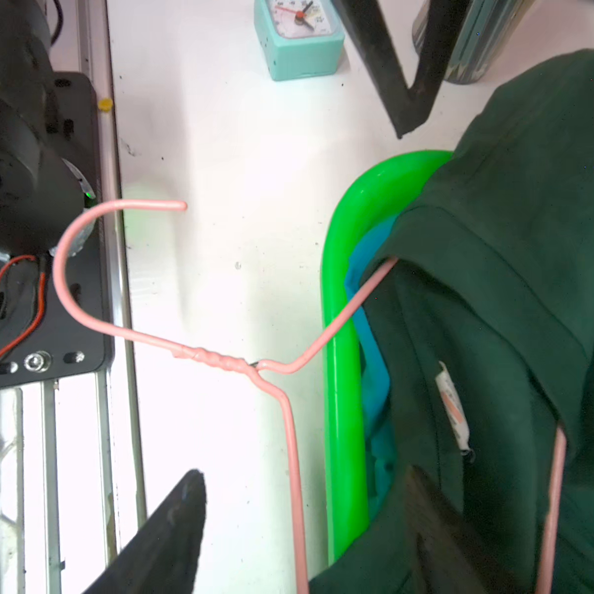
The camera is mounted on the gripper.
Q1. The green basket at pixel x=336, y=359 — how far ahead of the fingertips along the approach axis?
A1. 0.053 m ahead.

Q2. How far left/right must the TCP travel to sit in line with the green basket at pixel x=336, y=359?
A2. For the green basket at pixel x=336, y=359: 0.011 m right.

